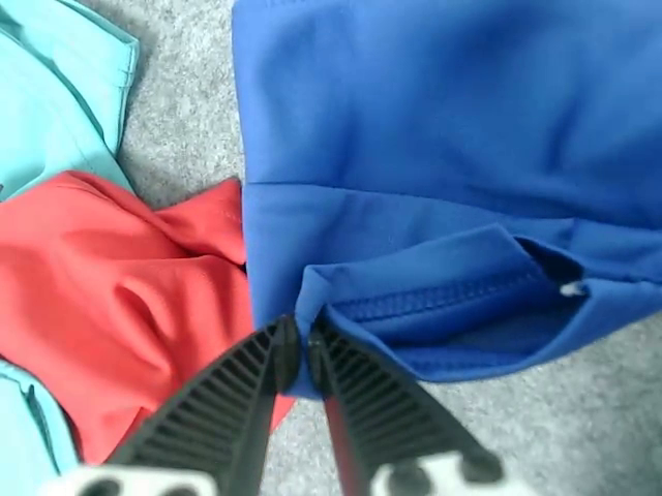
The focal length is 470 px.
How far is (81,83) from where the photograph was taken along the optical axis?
0.212 m

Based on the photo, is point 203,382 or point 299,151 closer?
point 203,382

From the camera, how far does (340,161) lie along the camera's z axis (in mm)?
165

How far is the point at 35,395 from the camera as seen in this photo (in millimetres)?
156

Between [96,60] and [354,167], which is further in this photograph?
[96,60]

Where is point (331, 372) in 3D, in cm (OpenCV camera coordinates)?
(0.0, 2.8, 10.8)

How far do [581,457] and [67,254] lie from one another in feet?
0.647

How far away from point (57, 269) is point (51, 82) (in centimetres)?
9.5

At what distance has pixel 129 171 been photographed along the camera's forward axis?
210mm

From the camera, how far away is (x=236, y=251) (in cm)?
18.1

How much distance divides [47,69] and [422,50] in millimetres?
169

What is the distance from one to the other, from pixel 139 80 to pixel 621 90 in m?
0.187

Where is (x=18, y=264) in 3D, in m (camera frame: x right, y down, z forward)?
(-0.117, 0.006, 0.175)

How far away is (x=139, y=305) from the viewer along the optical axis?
0.507 ft

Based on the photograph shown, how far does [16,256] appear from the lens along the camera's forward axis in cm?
17.7

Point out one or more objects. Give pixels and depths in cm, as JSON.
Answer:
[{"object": "teal shirt", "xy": [53, 93], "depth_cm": 21.3}, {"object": "red shirt", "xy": [114, 310], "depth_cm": 15.4}]

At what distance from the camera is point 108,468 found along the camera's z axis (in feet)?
0.242

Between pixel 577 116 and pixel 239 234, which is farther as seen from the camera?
pixel 239 234
